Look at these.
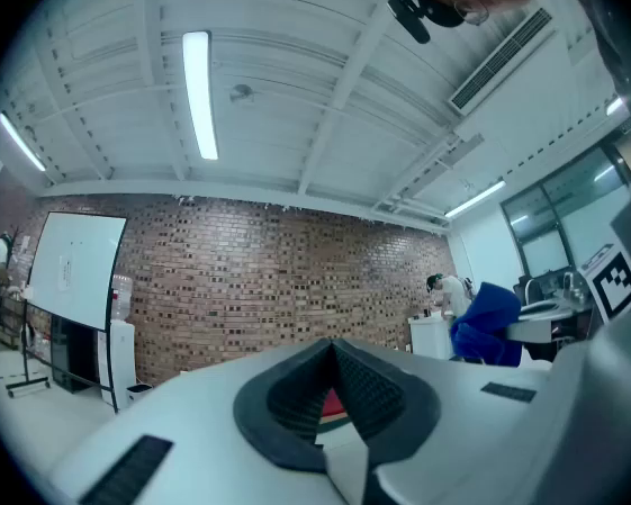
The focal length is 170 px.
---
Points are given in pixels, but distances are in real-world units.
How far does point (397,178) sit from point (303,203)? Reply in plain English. ~1.70 metres
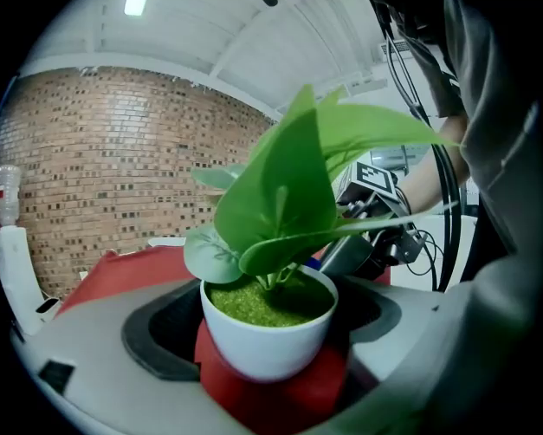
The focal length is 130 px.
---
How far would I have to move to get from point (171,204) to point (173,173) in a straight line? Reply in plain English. It's about 0.34 metres.
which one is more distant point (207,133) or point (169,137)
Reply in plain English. Point (207,133) is further away.
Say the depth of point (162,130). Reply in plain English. I'd say 1.04 metres.
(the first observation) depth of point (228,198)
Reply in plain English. 2.40 metres from the camera.
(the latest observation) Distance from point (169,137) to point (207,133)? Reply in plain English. 0.49 metres
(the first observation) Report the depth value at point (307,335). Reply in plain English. Roughly 2.06 metres.
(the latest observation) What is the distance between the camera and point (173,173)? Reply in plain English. 1.20 metres from the camera.
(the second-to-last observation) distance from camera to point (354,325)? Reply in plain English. 2.29 metres, roughly.
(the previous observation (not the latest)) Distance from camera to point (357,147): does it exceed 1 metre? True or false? True
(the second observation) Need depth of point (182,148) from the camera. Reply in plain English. I'd say 1.24 metres.
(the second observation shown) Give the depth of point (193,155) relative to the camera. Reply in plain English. Close to 1.34 metres.
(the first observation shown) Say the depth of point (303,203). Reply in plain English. Approximately 2.77 metres.
